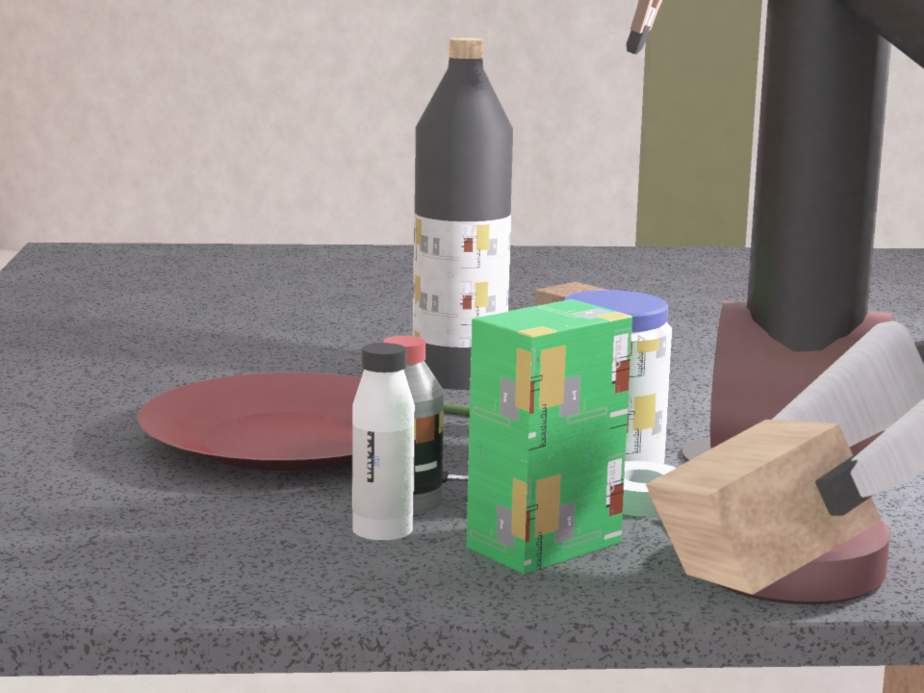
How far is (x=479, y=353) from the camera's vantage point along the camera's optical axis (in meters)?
1.054

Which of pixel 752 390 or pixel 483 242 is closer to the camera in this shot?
pixel 752 390

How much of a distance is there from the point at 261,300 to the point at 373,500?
717mm

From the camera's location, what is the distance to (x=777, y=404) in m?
1.000

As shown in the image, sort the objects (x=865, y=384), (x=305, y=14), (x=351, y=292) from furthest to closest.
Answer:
(x=305, y=14), (x=351, y=292), (x=865, y=384)

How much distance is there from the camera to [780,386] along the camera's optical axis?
999 millimetres

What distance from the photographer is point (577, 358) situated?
1043 mm

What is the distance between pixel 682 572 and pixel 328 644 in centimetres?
24.7

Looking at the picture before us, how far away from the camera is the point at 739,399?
1.005 m

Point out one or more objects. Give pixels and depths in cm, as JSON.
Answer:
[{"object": "plate", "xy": [259, 420], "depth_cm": 135.0}, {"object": "plug", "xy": [639, 38], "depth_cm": 135.7}]

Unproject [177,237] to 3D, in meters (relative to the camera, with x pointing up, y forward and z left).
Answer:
(0.360, 5.303, 0.938)

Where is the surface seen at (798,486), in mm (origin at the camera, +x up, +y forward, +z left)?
(-44, 500, -105)

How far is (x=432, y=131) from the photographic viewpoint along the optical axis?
55.64 inches

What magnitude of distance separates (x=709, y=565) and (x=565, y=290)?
0.974 meters

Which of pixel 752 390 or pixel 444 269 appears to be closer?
pixel 752 390

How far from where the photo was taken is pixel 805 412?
22.82 inches

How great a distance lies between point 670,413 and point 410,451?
0.373 meters

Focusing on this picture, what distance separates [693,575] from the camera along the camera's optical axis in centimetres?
54.0
